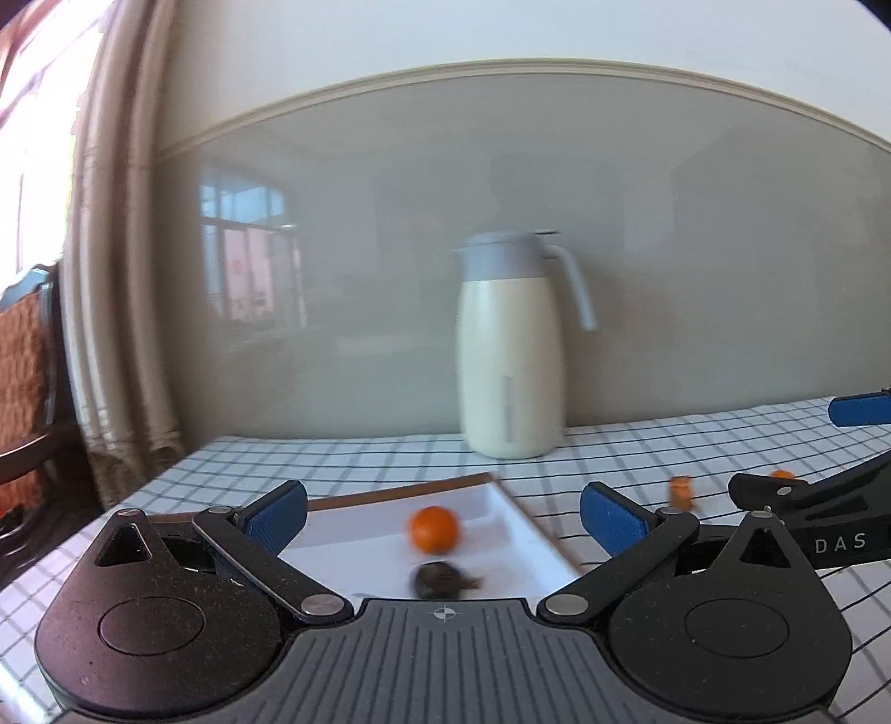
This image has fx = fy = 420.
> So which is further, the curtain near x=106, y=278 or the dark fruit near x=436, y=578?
the curtain
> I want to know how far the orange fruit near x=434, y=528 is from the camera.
approx. 31.2 centimeters
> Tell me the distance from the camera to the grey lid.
approx. 46.0 centimeters
